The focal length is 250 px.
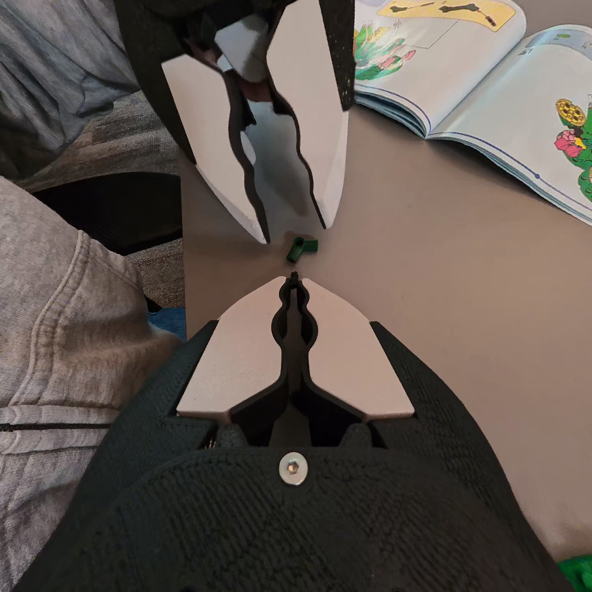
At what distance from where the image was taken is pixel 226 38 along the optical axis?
0.121 meters

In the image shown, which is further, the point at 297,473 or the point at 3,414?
the point at 3,414

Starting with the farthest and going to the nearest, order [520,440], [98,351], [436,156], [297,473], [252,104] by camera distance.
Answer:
[252,104], [436,156], [98,351], [520,440], [297,473]

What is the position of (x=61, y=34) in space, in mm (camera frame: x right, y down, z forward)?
(-155, -173, 164)

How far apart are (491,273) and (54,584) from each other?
19.6 cm

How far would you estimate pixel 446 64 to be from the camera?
0.598 ft

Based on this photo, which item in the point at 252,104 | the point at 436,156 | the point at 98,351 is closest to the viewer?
the point at 98,351

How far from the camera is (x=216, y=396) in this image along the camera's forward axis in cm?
6.8

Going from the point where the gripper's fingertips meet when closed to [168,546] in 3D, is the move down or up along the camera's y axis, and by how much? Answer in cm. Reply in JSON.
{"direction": "down", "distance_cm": 4.9}

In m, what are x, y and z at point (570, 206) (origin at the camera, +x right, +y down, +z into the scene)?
(0.167, -0.055, 0.152)

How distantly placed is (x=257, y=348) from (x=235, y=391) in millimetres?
17

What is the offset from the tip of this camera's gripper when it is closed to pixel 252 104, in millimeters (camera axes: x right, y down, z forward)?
(-37, -158, 70)

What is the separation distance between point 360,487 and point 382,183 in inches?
7.05

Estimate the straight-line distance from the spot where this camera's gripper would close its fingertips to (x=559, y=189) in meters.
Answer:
0.175

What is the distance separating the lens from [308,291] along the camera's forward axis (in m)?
0.113

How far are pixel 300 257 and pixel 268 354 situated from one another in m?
0.095

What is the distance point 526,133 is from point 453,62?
7.8cm

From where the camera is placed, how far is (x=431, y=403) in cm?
6.6

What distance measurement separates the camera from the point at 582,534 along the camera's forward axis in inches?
4.21

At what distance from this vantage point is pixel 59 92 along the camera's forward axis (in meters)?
0.195

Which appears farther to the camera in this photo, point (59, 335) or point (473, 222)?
point (473, 222)

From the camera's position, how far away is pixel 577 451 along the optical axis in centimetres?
11.6

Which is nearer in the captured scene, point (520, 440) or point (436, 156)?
point (520, 440)

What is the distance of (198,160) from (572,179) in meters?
0.225

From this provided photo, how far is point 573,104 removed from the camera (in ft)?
0.541

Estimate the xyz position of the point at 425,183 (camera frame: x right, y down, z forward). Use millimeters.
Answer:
(89, -77, 171)

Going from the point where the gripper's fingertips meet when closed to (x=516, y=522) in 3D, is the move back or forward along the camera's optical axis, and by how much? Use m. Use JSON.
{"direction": "back", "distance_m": 0.098}
